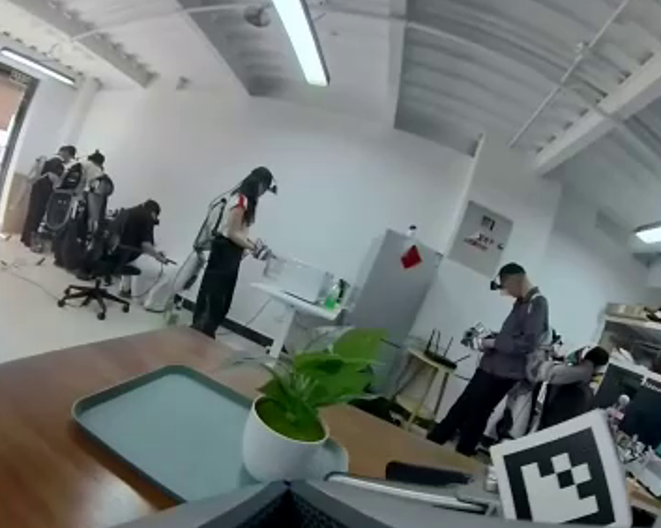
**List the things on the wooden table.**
The table holds a tray, a potted plant in a mug-like pot, a dark flat object and a card with a black-and-white square marker.

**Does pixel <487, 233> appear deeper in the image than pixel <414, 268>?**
yes

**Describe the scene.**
This is a tilted view of a bright workroom with white walls and strip lights on the ceiling. A wooden table with a tray and a leafy plant is in front, and several people in dark clothes are standing or sitting further back, some holding equipment. A fridge, a small white table, a stool and a cluttered desk area are also in the room.

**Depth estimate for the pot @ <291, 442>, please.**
about 0.8 feet

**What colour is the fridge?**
The fridge is grey.

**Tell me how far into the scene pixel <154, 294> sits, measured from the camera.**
about 8.7 feet

